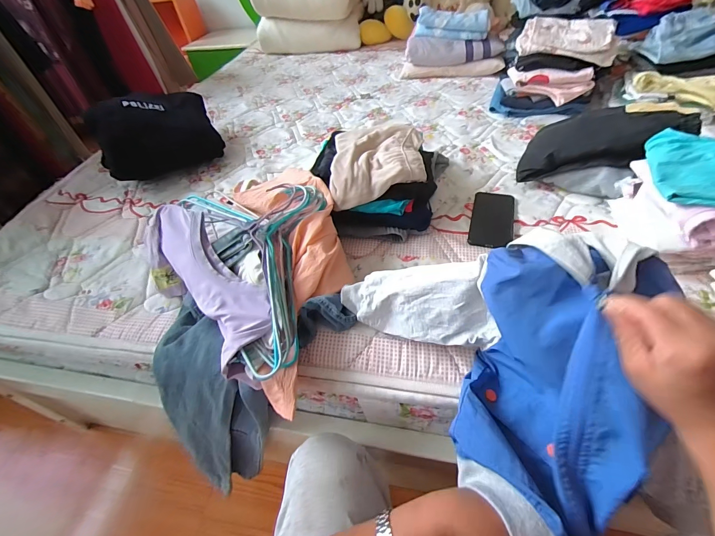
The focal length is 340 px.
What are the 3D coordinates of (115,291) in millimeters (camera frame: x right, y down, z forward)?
(-400, 39, 563)

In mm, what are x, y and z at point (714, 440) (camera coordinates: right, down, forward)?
(293, 142, 280)

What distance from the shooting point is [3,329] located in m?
0.489

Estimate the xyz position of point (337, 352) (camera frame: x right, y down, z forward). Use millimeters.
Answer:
(-30, 124, 500)

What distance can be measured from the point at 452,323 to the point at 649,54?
35.62 inches

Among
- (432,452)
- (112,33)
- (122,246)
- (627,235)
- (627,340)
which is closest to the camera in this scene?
(627,340)

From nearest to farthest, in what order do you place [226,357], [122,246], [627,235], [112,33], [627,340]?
[627,340], [226,357], [627,235], [122,246], [112,33]

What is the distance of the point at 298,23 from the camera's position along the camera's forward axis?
1.384 m

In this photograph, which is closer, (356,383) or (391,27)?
(356,383)

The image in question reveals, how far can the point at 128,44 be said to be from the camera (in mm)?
1130

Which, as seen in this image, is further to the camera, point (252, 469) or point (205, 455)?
point (252, 469)

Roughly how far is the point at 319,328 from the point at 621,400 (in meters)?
0.368

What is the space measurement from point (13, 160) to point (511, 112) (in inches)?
50.31

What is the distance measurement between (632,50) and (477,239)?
775 mm

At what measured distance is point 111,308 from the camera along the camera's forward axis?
54.1 cm

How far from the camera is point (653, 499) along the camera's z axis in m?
0.400

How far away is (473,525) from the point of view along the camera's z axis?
319 millimetres

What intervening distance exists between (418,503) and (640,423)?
22.6 centimetres

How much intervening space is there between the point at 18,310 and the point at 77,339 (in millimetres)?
108

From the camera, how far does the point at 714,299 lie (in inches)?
20.12

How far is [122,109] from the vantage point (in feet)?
2.516

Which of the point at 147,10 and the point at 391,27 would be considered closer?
the point at 147,10

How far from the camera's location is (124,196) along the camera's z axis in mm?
752
